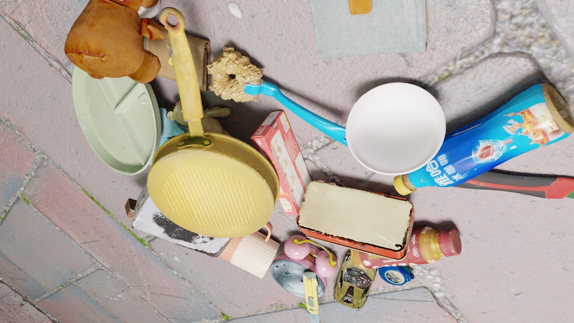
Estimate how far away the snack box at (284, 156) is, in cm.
64.5
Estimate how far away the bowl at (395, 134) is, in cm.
52.7
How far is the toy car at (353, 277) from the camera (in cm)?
79.7
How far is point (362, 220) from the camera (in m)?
0.59
